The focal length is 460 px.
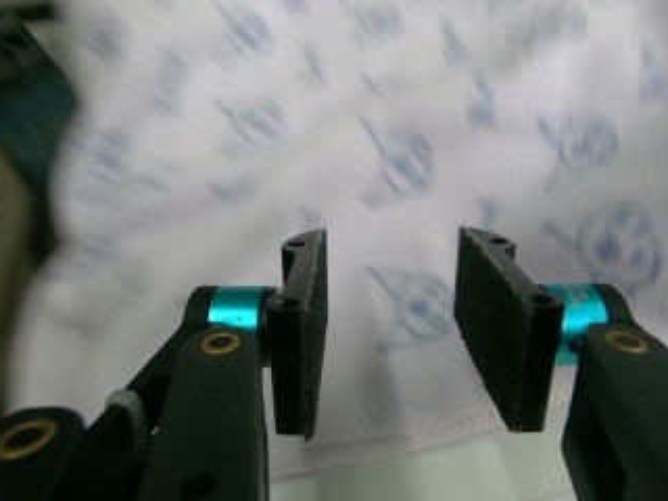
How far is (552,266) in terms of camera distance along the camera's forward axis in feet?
0.456

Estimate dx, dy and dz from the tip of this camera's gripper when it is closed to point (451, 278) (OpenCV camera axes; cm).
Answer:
(2.6, 0.3, 3.1)

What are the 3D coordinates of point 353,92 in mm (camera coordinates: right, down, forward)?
(8, -64, 185)

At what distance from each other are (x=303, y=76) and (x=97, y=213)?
0.097 meters

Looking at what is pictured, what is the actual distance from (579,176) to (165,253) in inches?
5.78

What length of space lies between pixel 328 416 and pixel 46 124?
29.7 centimetres

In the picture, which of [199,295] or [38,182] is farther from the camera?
[38,182]

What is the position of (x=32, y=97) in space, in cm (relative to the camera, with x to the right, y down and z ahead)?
(-21.4, -10.9, 32.5)

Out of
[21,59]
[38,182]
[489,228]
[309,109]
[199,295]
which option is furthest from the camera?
[21,59]

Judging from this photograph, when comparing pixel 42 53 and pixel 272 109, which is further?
pixel 42 53

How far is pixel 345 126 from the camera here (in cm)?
17.6

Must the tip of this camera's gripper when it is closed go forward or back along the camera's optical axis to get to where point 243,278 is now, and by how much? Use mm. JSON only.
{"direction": "forward", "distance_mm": 31}

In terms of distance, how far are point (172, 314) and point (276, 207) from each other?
0.160 feet

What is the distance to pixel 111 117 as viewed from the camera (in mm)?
184

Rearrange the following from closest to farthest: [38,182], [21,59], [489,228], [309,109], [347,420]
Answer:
[347,420] < [489,228] < [309,109] < [38,182] < [21,59]

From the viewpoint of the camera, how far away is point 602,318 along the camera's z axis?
0.076 metres

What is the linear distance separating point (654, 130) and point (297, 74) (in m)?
0.141

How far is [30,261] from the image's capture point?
242 mm

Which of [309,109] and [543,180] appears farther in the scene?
[309,109]

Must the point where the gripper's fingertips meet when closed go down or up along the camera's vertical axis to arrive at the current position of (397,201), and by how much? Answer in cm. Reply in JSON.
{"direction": "up", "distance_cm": 2.4}

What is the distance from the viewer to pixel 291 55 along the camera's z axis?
7.76 inches

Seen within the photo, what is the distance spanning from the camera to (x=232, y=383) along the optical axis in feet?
0.203

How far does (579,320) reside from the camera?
0.247 feet

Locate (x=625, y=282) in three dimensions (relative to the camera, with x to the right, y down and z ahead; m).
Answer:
(0.092, 0.010, 0.140)

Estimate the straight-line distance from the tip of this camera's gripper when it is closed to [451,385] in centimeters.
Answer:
4.2

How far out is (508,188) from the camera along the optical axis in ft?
0.522

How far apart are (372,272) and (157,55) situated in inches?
5.48
